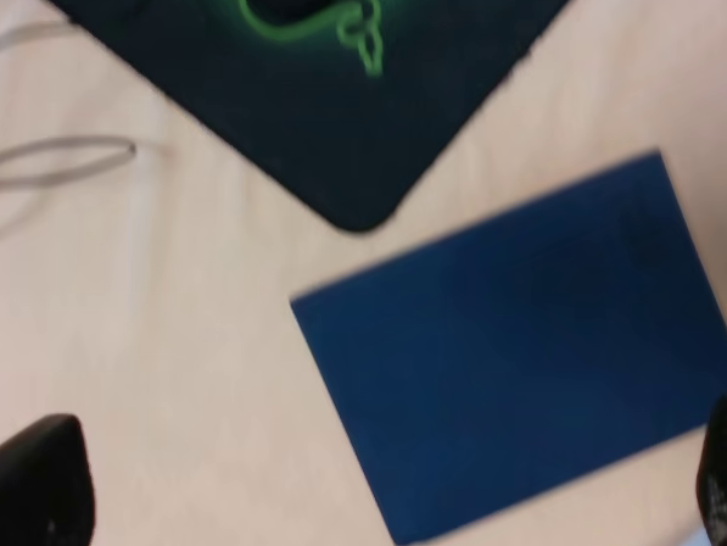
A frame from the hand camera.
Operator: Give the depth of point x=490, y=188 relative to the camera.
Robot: 41.1 cm
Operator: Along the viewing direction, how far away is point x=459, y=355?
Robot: 40.1 cm
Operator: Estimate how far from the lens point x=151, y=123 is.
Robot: 40.2 cm
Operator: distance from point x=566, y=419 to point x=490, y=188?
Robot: 13.4 cm
